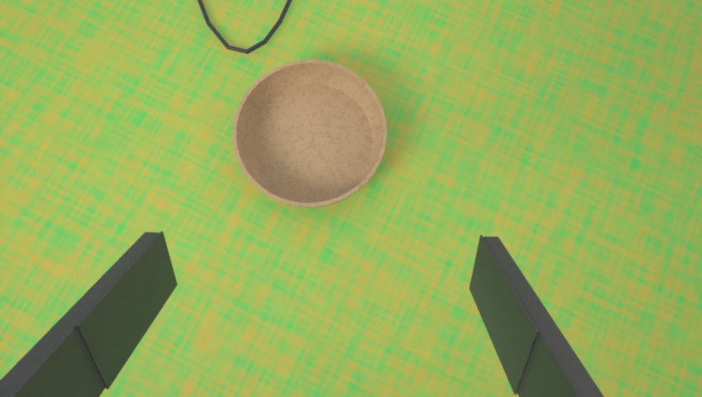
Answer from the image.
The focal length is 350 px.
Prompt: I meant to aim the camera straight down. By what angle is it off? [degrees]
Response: about 10°

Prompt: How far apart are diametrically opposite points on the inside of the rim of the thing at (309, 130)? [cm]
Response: about 9 centimeters

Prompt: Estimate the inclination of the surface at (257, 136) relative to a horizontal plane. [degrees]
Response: about 1°

